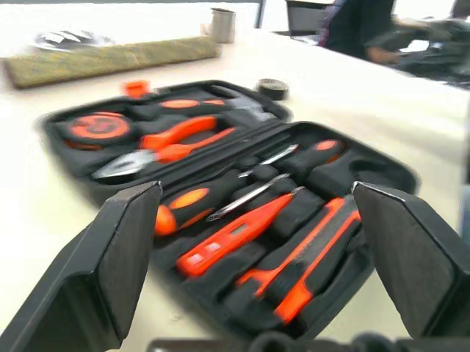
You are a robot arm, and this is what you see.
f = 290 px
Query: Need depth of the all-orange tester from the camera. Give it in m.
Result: 0.195 metres
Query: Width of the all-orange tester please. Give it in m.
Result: 0.017 metres
